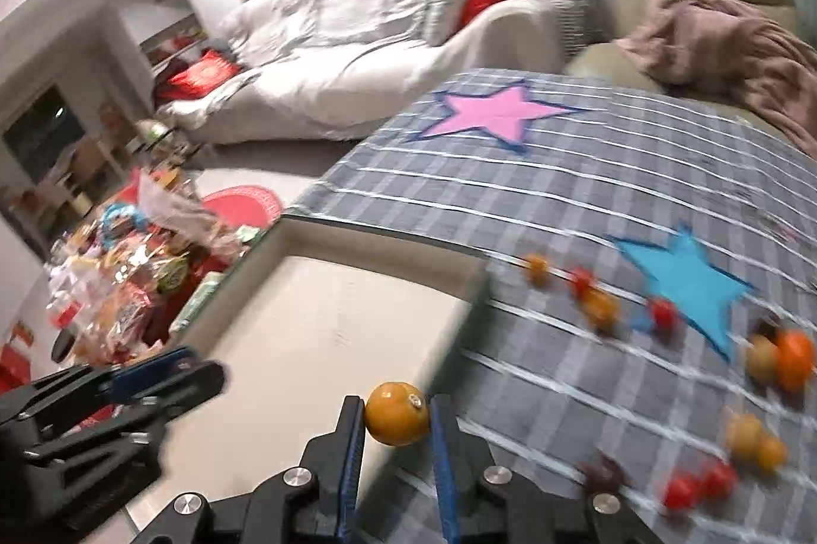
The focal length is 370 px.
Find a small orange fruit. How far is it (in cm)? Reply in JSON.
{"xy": [398, 414], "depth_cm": 11.3}
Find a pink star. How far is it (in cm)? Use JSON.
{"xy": [490, 110], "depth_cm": 41.3}
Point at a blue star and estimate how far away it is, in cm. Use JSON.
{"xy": [688, 279], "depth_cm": 20.3}
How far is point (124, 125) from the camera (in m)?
3.378
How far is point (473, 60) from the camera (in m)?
0.749
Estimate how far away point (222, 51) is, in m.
1.952
